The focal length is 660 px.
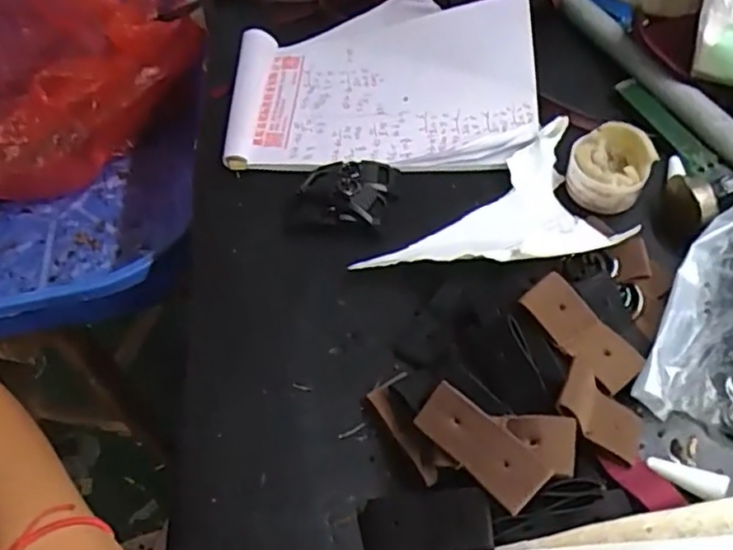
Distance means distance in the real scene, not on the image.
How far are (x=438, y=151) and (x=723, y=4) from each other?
195 millimetres

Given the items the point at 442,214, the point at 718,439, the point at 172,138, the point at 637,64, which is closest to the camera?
the point at 718,439

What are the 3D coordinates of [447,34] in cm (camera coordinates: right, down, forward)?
(5.9, -17.5, 47.8)

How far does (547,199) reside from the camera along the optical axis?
1.367 ft

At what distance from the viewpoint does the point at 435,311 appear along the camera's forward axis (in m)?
0.366

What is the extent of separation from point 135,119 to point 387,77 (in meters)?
0.461

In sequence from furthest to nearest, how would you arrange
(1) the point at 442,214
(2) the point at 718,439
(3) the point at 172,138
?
(3) the point at 172,138 > (1) the point at 442,214 > (2) the point at 718,439

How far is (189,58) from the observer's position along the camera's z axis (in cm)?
77.1

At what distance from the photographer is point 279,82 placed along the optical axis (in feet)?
1.662

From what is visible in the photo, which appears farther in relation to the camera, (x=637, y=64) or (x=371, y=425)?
(x=637, y=64)

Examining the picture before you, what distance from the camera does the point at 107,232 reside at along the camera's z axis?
2.670 feet

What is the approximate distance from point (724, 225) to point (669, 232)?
0.029m

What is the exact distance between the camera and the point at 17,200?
0.854 metres

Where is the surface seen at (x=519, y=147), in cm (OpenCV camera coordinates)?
(9.9, -8.3, 42.8)

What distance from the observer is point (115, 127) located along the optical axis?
839mm

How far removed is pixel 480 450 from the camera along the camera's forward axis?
0.291 metres

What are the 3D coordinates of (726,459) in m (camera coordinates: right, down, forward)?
(0.174, 0.089, 0.325)

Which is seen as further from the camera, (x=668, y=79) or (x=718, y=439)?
(x=668, y=79)

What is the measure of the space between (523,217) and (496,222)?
0.016m

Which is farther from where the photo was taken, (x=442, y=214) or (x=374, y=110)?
(x=374, y=110)

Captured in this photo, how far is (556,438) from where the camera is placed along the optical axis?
11.15 inches

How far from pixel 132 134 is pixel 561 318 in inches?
27.06

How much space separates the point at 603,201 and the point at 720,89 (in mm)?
131
